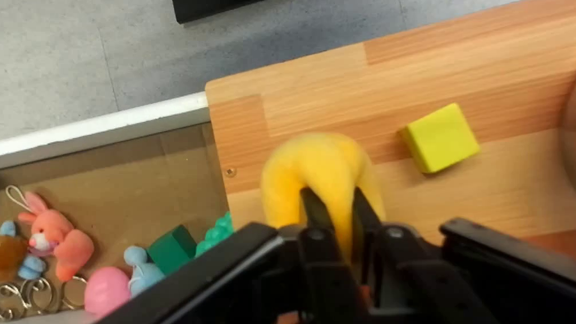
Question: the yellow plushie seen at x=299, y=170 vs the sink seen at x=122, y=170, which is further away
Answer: sink

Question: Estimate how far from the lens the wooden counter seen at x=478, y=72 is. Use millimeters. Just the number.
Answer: 258

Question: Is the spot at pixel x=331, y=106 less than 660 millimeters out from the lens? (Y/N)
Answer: Y

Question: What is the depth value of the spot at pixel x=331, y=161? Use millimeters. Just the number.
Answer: 166

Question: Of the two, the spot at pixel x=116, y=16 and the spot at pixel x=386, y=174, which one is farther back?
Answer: spot at pixel x=116, y=16

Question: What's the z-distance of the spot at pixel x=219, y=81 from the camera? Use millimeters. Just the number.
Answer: 279

